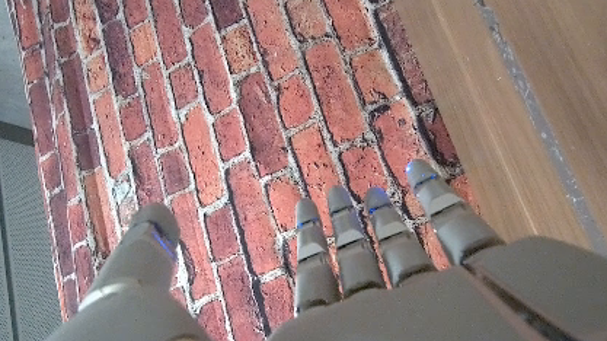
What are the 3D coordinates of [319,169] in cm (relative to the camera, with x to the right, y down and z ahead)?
(2.6, 0.1, 53.3)

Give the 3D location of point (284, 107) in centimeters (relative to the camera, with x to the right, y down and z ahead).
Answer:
(-3.3, -9.9, 58.1)

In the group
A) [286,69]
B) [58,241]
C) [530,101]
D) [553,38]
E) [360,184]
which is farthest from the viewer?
[58,241]

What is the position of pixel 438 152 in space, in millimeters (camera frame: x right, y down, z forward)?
(201, -23, 489)

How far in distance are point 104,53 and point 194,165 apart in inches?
14.32

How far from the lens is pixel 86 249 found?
0.657 m

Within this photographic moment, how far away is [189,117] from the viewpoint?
0.643 metres

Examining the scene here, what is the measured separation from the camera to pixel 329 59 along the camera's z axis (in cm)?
57.8

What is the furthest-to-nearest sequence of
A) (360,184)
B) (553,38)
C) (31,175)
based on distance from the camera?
1. (31,175)
2. (360,184)
3. (553,38)

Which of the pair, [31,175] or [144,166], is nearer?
[144,166]

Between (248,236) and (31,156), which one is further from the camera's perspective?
(31,156)

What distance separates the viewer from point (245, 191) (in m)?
0.567

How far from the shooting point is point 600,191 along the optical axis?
0.192 metres

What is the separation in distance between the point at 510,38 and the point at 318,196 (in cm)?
33.3

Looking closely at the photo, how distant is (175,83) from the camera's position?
672 mm

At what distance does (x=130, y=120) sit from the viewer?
69.5 cm

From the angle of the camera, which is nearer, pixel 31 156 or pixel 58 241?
pixel 58 241

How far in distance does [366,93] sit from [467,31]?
24.6 cm

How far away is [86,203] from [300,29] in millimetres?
550

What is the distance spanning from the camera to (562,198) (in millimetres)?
234

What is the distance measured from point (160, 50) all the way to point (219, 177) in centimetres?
29.9

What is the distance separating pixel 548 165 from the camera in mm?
241

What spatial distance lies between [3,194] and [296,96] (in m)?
1.393
